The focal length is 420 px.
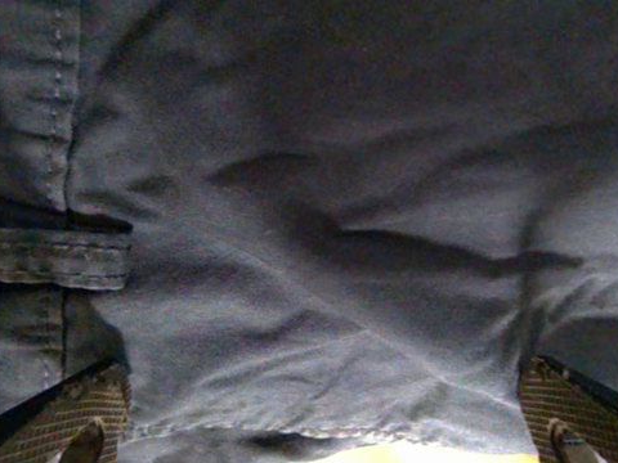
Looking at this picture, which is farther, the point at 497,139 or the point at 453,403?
the point at 453,403

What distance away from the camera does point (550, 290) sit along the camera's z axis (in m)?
0.10

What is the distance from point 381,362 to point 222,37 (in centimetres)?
8.6

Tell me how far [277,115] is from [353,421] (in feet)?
0.31

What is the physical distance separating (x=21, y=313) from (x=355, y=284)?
2.75 inches

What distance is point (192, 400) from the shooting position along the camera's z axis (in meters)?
0.11

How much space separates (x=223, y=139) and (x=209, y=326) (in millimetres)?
42

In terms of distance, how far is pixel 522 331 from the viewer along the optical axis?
105 millimetres

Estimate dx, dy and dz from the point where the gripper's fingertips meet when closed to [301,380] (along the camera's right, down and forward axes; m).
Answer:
(-0.005, 0.005, 0.016)

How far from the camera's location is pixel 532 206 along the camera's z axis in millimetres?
92

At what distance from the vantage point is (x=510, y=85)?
0.08 metres

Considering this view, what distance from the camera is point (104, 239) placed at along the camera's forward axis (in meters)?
0.08

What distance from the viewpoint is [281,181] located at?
8.4 cm

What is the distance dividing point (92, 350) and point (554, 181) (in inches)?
4.29

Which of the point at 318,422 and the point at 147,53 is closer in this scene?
the point at 147,53

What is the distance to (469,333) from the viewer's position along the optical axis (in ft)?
0.33

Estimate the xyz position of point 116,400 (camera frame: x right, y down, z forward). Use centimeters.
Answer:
(-4.2, 3.7, 9.2)

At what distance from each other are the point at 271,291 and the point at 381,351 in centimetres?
3.6

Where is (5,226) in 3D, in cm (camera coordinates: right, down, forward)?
(-5.7, -0.1, 8.1)

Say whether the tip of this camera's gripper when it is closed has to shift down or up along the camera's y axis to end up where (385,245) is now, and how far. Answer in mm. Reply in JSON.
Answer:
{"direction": "up", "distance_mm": 31}

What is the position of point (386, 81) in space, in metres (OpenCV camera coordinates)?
(0.015, -0.028, 0.078)

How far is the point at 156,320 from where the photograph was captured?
92 millimetres

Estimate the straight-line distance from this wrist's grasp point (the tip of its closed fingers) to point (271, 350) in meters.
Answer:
0.01

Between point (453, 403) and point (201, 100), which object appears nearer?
point (201, 100)

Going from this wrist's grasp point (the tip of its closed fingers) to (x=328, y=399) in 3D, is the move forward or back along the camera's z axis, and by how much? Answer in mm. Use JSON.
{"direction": "forward", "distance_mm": 22}
